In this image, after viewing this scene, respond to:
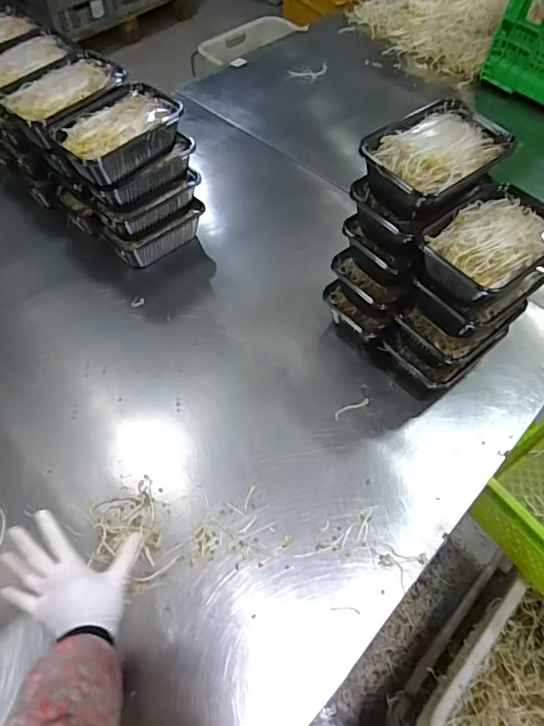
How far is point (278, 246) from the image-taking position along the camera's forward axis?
0.977 m

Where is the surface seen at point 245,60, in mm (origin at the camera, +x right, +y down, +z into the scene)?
(-70, -810, 1319)

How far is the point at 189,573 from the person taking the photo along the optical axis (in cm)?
61.1

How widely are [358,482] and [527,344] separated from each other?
0.380 metres

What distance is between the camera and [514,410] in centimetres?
74.5

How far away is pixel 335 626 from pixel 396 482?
0.200 metres

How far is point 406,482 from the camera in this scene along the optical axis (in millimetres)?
679

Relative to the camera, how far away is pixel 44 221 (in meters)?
0.995

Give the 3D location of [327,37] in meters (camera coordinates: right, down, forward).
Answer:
(0.158, -0.929, 1.402)

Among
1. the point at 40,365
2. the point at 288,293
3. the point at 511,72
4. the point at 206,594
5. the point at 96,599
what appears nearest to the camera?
the point at 96,599

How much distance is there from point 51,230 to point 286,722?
2.991ft

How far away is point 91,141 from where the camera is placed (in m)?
0.697

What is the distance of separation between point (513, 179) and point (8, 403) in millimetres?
1104

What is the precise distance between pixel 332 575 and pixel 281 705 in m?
0.147

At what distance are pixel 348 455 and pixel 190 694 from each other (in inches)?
13.55

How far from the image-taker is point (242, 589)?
602 millimetres

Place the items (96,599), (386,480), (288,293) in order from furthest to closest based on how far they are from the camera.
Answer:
1. (288,293)
2. (386,480)
3. (96,599)

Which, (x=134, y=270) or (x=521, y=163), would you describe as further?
(x=521, y=163)

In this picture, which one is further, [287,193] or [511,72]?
[511,72]

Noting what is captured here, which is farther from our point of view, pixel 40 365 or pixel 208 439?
pixel 40 365

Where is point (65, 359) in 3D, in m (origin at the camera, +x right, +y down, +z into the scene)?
(-0.329, -0.006, 0.791)

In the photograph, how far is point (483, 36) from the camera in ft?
4.163

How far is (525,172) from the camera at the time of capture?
108.2 centimetres
